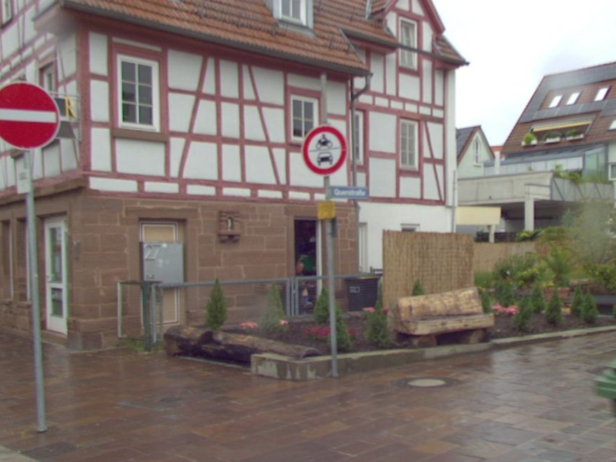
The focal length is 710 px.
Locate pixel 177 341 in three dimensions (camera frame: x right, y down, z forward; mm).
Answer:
(-1979, 1631, 10733)

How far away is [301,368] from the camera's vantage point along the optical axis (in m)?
8.22

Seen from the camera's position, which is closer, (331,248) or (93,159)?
(93,159)

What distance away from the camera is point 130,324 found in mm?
12486

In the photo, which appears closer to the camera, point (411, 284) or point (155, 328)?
point (155, 328)

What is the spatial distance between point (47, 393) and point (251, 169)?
5.86 m

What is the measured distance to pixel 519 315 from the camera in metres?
13.1

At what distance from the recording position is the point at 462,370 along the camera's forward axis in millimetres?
9710

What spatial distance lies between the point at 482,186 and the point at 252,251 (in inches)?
1164

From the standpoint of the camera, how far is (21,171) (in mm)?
14872

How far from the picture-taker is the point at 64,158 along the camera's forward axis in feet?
41.9

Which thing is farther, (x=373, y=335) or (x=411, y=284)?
(x=411, y=284)

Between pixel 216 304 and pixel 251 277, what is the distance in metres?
0.97

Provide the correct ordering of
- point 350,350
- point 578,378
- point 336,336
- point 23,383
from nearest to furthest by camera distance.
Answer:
point 578,378 → point 350,350 → point 336,336 → point 23,383

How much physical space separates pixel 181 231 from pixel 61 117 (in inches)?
275

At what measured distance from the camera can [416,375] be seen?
9.07 meters

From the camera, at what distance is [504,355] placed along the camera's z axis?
32.0ft

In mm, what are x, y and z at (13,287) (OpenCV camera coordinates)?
(-6344, 1185, 15510)

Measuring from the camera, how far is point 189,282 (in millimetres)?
13374

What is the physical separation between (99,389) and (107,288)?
1677 mm

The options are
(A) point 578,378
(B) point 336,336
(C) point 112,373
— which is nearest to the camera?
(A) point 578,378

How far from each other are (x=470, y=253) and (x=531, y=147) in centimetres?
3253

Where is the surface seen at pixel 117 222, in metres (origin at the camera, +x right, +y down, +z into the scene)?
(-3.32, -0.14, 12.49)
